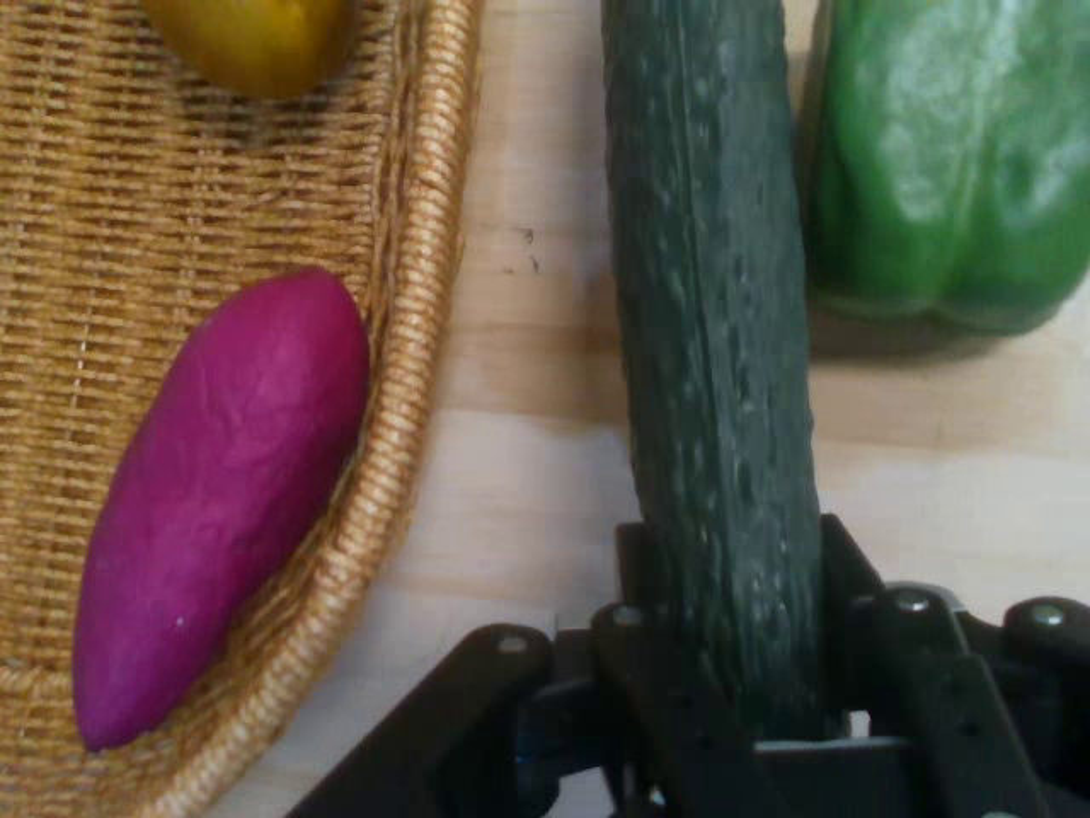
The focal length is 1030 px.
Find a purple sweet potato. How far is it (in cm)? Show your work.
Location: (222, 495)
Edge pixels: (120, 463), (288, 554)
Span in pixels = √((288 − 120)² + (554 − 463)²) = 191 px
Actual span ≈ 4.3 cm
Distance from the camera = focal length × actual span / span in pixels = 1030 × 4.3 / 191 = 23.2 cm
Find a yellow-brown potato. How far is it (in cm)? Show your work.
Location: (256, 34)
Edge pixels: (174, 50), (346, 50)
Span in pixels = 346 − 174 = 172 px
Actual span ≈ 4.3 cm
Distance from the camera = focal length × actual span / span in pixels = 1030 × 4.3 / 172 = 25.8 cm
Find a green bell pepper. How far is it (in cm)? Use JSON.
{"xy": [954, 154], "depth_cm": 18.2}
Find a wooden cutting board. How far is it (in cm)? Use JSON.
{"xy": [513, 495], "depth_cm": 26.0}
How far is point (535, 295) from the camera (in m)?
0.26
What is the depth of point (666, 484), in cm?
15.6
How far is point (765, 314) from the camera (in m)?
0.15
